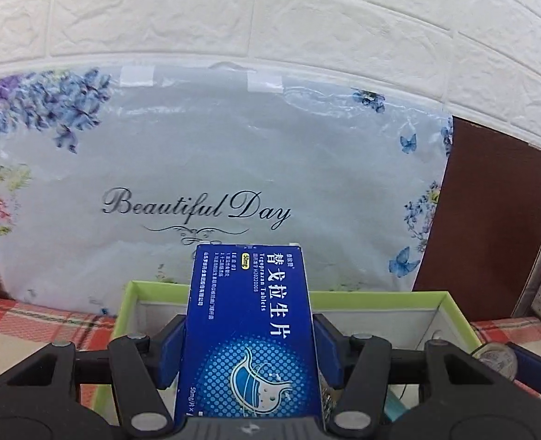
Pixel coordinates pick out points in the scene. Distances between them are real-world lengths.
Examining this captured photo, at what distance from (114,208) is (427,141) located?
0.30 m

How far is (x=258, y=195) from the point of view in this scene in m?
0.31

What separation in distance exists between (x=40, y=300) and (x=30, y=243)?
79mm

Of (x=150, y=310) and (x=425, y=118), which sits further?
(x=425, y=118)

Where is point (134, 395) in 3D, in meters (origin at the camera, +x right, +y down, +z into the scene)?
(-0.030, 0.039, 0.065)

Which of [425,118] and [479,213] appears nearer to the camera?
[425,118]

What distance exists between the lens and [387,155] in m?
0.30

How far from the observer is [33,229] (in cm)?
29.3

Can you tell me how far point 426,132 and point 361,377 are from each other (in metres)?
0.28

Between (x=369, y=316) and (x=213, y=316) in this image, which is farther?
(x=369, y=316)

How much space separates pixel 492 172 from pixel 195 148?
1.020 ft

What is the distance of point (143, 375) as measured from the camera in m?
0.07

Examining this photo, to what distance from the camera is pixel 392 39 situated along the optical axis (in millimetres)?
282

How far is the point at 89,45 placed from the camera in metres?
0.26

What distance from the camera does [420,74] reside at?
0.30m

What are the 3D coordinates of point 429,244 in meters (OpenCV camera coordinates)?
(0.173, 0.025, 0.347)

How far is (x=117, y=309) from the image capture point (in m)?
0.34
